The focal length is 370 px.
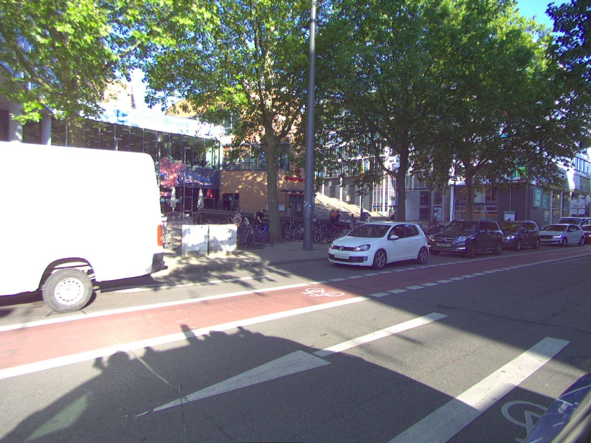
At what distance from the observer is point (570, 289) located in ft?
27.5

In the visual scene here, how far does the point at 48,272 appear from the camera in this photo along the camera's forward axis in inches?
212

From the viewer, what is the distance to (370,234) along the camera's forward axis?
1200cm

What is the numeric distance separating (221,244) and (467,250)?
1014cm

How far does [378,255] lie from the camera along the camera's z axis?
1127 cm

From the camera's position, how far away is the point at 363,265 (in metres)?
11.8

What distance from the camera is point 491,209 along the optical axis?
57.9 metres

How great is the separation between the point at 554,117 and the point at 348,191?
52.0m

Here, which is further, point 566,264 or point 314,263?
point 566,264

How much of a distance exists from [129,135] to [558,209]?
233 ft

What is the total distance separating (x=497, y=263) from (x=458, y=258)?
1919mm

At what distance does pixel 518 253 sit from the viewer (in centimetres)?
1777

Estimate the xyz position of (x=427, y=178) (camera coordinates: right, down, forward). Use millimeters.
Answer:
(12731, -4065, 36284)

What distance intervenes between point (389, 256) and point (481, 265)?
3236mm

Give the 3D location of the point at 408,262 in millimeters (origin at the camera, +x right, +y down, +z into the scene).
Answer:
(3868, 1364, 12931)

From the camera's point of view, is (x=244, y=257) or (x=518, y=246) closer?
(x=244, y=257)

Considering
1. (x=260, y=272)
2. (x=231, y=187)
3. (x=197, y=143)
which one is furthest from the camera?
(x=197, y=143)

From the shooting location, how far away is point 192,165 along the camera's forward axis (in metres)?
43.5

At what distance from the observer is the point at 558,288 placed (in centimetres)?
843

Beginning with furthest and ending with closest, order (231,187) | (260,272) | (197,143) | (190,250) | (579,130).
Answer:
(197,143) > (231,187) > (579,130) > (190,250) > (260,272)

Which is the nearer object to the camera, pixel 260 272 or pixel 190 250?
pixel 260 272

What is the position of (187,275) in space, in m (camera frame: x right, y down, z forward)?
(-2.77, 1.32, 9.23)

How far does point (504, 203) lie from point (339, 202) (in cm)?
2857
